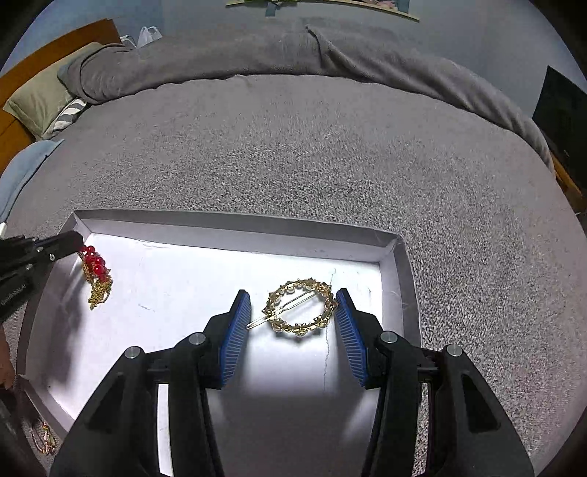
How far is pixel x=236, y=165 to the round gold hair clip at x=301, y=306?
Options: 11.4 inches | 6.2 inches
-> 6.2 inches
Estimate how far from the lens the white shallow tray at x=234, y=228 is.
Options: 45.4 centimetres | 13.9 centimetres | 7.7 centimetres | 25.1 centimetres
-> 13.9 centimetres
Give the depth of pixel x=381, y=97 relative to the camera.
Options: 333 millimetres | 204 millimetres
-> 333 millimetres
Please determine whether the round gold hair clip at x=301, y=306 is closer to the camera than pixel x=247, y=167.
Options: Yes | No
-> Yes
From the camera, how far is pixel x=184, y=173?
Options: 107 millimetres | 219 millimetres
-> 219 millimetres
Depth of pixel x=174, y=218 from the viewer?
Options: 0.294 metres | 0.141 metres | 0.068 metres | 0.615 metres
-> 0.141 metres
